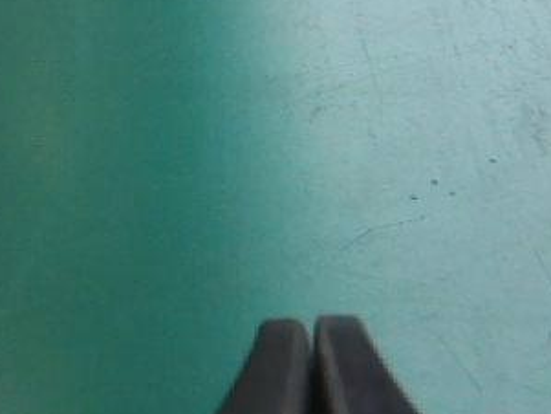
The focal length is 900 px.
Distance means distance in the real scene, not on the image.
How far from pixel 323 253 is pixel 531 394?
100 millimetres

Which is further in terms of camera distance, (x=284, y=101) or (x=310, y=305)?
(x=284, y=101)

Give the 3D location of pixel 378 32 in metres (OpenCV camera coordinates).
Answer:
(0.056, -0.096, 0.491)

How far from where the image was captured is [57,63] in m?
0.50

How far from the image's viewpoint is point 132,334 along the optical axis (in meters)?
0.35

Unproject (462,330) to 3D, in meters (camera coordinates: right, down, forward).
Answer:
(0.069, 0.045, 0.334)

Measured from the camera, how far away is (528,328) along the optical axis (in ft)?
1.09

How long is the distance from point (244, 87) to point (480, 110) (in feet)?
0.40

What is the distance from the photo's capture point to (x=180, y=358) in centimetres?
33.9

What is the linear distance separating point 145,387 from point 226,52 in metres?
0.22

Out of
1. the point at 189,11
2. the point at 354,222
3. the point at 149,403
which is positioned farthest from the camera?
the point at 189,11

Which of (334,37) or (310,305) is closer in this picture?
(310,305)

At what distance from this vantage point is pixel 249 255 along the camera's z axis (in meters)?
0.37

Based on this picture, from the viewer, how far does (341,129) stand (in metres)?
0.43

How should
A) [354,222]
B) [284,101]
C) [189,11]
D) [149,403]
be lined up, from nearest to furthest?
[149,403] < [354,222] < [284,101] < [189,11]

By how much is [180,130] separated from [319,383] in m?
0.35

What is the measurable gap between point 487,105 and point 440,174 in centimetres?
5.8

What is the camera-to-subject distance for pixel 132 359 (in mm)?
341

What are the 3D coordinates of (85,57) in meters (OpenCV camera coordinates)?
(-0.105, -0.083, 0.498)

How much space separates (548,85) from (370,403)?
14.81 inches

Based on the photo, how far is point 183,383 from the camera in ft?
1.08

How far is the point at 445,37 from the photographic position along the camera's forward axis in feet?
1.57

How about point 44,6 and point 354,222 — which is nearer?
point 354,222
